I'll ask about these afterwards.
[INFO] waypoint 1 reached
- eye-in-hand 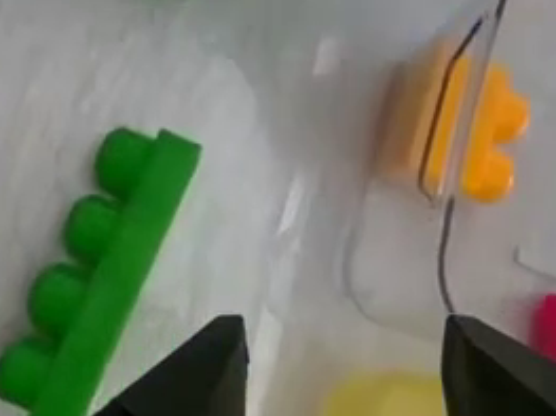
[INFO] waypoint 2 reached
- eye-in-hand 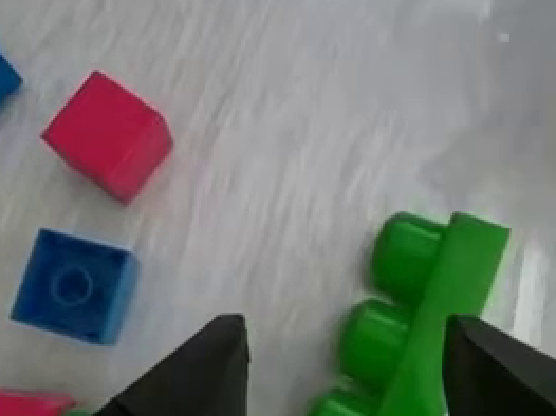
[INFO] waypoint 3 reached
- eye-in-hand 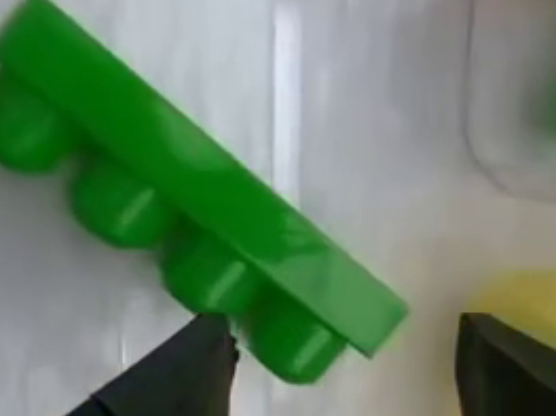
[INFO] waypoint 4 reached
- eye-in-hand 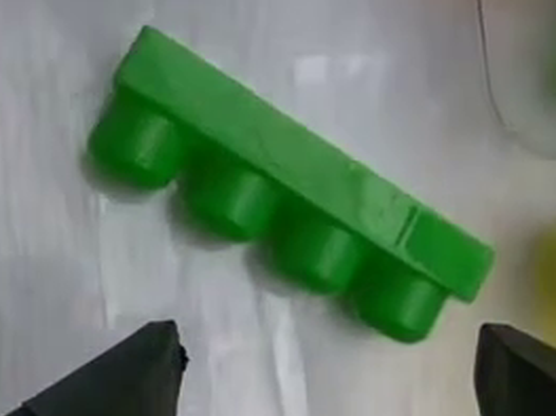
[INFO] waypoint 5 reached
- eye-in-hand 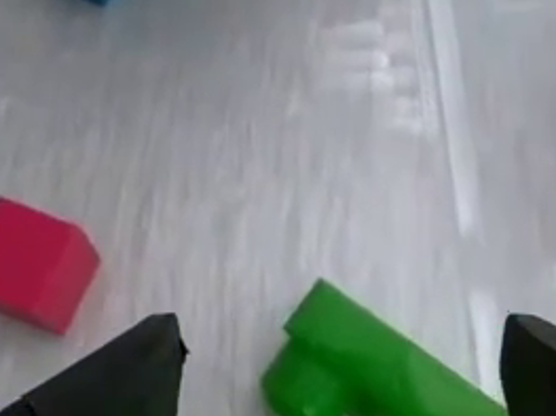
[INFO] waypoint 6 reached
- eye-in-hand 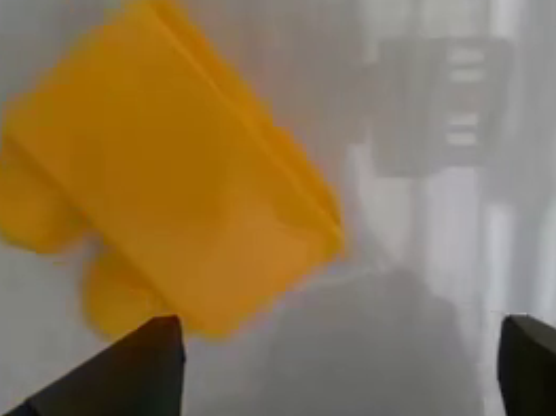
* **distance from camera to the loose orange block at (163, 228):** 15 cm
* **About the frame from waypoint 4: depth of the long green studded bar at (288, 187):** 20 cm
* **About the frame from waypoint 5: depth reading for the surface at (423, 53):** 27 cm
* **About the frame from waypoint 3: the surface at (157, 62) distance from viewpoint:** 20 cm
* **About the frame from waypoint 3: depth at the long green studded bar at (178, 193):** 17 cm
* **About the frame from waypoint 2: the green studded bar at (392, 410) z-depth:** 21 cm
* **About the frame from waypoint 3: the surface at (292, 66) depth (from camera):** 21 cm
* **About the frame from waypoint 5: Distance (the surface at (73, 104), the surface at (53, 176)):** 3 cm
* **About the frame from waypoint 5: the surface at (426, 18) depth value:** 28 cm
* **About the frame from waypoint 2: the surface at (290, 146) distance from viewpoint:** 26 cm
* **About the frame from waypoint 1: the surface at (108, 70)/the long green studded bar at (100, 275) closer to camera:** the long green studded bar at (100, 275)
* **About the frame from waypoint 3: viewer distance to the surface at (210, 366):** 9 cm
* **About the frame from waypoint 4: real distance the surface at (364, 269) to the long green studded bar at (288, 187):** 4 cm
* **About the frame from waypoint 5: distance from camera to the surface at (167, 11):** 27 cm
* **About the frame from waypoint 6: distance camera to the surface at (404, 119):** 17 cm
